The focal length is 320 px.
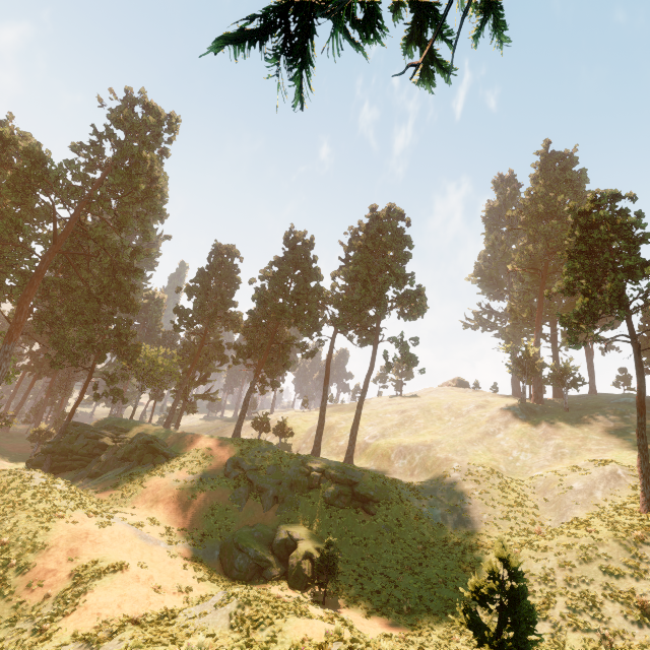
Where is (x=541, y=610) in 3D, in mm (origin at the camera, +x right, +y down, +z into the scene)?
(10852, 14309, 16266)

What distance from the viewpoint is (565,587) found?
675 inches

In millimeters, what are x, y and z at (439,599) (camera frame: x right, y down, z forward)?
(6943, 16695, 19750)

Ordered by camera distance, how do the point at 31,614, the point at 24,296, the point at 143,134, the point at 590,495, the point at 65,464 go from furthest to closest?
the point at 143,134 → the point at 65,464 → the point at 24,296 → the point at 590,495 → the point at 31,614

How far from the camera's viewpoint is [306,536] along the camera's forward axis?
80.4ft

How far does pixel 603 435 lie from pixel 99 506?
4901 cm

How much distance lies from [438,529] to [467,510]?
3.48m

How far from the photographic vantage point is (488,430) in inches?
1660

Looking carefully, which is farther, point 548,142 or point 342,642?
point 548,142

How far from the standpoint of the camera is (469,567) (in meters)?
21.5

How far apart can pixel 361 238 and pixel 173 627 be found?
1845 inches

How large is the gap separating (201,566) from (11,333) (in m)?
31.9

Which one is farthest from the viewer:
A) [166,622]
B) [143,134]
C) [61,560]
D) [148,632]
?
[143,134]

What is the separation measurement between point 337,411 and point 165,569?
5131 centimetres

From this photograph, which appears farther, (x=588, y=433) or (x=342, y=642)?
(x=588, y=433)

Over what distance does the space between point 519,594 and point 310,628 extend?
25.8ft

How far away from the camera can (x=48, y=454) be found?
40.9m

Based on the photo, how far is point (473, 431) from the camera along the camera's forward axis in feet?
141

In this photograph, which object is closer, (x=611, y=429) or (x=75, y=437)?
(x=611, y=429)

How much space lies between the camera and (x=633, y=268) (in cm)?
2248

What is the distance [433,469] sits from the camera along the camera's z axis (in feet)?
118

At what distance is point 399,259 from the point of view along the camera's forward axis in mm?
41500

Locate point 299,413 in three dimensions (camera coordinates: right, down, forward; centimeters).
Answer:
(-511, 1753, 6412)
